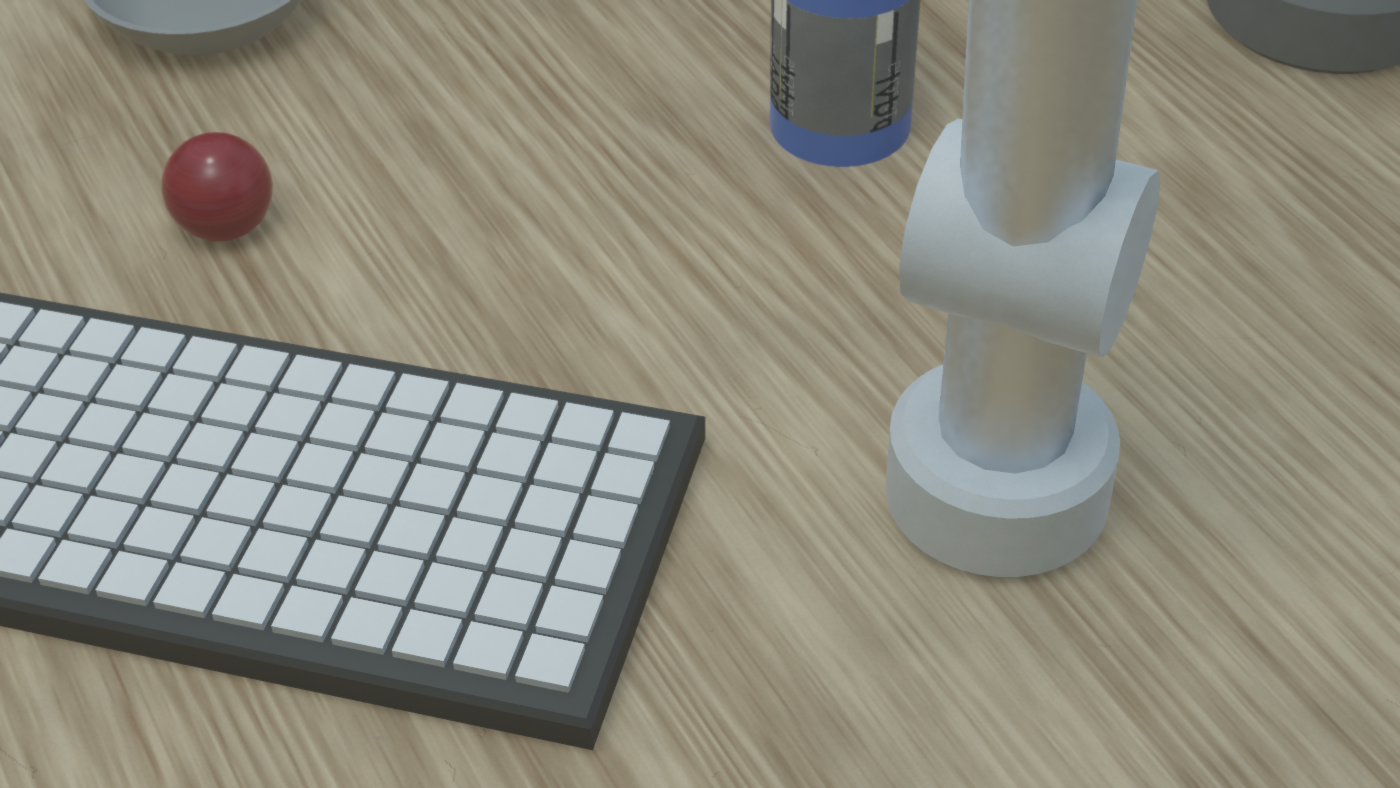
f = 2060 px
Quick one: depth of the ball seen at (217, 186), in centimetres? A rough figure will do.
around 73 cm

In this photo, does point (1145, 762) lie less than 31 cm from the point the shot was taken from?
no

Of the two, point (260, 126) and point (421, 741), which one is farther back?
point (260, 126)

